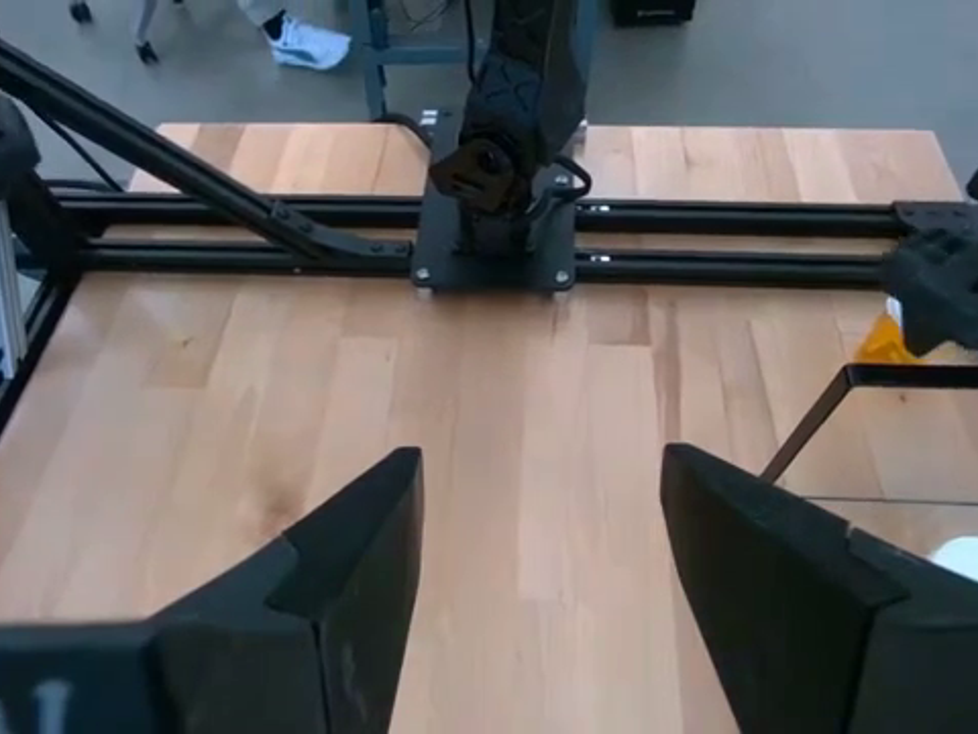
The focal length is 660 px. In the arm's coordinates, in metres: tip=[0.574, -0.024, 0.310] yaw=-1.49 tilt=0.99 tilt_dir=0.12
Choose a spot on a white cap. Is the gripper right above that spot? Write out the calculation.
White cap: pixel (976, 559)
Spot straight below the gripper: (532, 724)
Gap right in the picture ≈ 0.199 m
Gap up in the picture ≈ 0.050 m
Picture right, in the arm's axes = (cos(yaw), sin(yaw)) = (cos(-1.49), sin(-1.49)) = (0.081, -0.997)
Picture up, in the arm's axes = (-sin(yaw), cos(yaw)) = (0.997, 0.081)
Move = gap right × picture right + gap up × picture up = 0.199 × (0.081, -0.997) + 0.050 × (0.997, 0.081) = (0.066, -0.194) m
Goal = tip + move = (0.574, -0.024) + (0.066, -0.194) = (0.640, -0.218) m
Length of the move = √(0.066² + (-0.194)²) = 0.205 m
Lined up (within 0.02 m)? 0.205 ≥ 0.02, so no
